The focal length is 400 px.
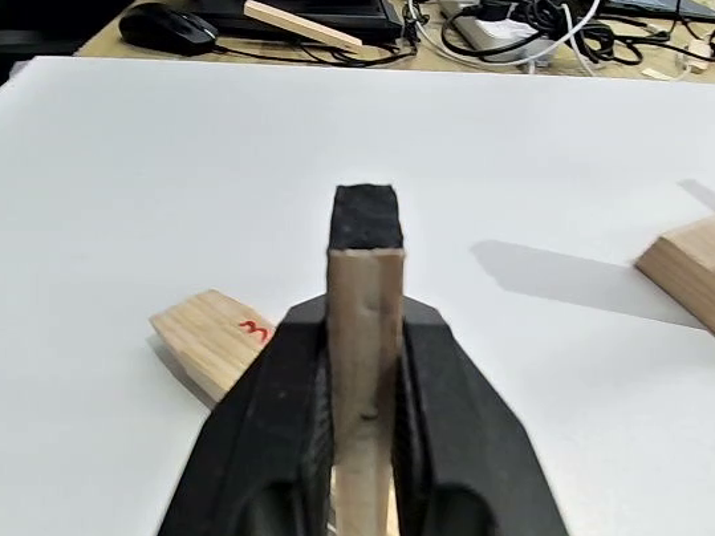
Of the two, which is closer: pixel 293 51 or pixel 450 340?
pixel 450 340

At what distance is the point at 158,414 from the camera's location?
0.548 feet

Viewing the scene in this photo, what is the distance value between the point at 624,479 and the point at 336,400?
15.5 centimetres

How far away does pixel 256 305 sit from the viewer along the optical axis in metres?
0.211

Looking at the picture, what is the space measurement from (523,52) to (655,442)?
452mm

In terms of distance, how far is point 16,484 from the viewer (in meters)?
0.145

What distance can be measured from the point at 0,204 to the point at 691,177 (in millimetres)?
499

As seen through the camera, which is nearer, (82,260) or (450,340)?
(450,340)

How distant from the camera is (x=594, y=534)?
0.144 m

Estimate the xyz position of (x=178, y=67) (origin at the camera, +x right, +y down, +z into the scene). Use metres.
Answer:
(-0.176, -0.197, 0.414)

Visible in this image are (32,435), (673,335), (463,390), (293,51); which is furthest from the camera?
(293,51)

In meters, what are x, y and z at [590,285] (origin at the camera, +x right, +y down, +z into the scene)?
(0.138, 0.011, 0.235)

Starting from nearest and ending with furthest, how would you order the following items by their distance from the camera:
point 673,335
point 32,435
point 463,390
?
point 463,390, point 32,435, point 673,335

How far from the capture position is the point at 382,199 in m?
0.078

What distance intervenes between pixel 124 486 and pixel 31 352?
0.083 meters

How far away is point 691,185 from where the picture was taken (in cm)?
31.7

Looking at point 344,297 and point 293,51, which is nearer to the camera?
point 344,297

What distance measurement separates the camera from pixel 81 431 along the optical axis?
160mm

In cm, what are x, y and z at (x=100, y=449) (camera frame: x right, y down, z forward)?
(-10.1, 7.2, 15.6)

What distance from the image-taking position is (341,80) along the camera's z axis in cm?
41.7

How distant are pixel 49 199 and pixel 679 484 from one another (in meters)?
0.368

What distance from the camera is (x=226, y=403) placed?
0.063 m

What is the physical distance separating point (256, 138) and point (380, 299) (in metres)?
0.295
